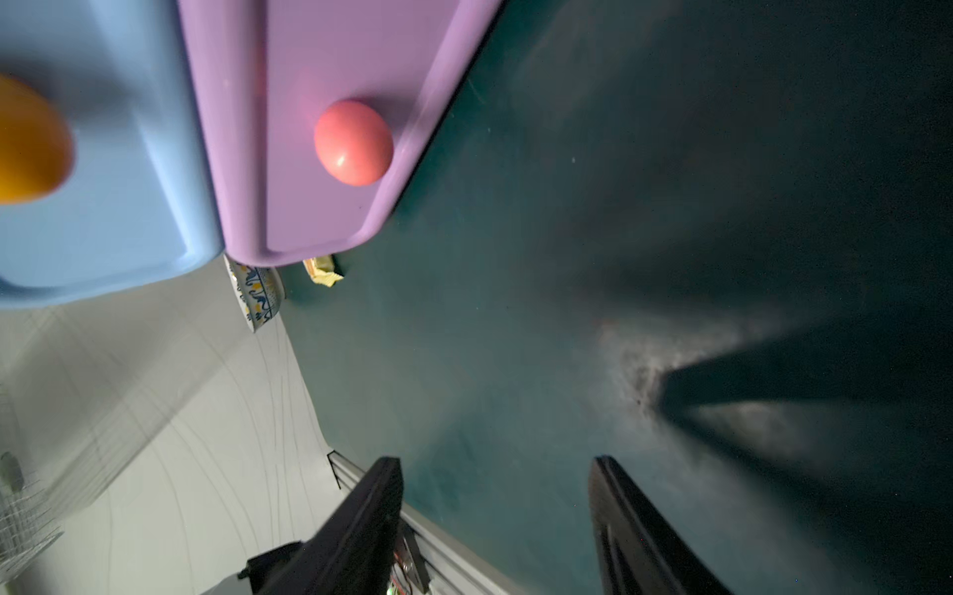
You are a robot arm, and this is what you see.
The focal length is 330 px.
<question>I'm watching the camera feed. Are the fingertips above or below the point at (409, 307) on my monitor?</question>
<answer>below</answer>
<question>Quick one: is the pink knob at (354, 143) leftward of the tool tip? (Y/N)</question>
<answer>Y</answer>
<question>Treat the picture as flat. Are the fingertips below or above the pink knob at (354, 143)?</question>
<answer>below</answer>
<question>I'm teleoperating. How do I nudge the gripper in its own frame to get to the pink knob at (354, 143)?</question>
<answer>4.3 cm left, 8.1 cm up, 4.6 cm forward</answer>
